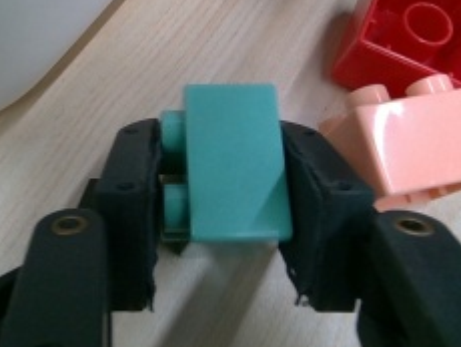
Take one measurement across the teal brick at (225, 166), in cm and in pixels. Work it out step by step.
Actual size ≈ 3.0 cm
Edge pixels: (224, 84), (227, 240)
Size in the image = √((227 − 224)² + (240 − 84)²) = 156 px
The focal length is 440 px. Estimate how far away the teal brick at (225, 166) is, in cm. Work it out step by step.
Distance = focal length × actual size / size in the image = 440 × 3.0 / 156 = 8.5 cm
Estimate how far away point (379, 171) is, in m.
0.085
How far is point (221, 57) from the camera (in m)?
0.128
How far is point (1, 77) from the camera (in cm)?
9.4
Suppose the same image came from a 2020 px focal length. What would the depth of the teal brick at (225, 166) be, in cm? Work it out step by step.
Distance = focal length × actual size / size in the image = 2020 × 3.0 / 156 = 38.8 cm
